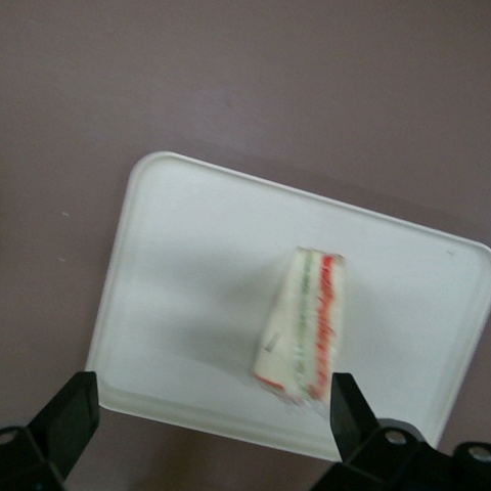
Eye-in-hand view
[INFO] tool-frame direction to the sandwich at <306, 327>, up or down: down
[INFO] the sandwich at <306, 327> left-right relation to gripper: right
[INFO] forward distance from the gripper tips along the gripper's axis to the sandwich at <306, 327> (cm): 16.5
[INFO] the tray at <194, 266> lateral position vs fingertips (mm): left: 38
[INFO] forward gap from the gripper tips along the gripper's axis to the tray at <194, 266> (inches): 9.0
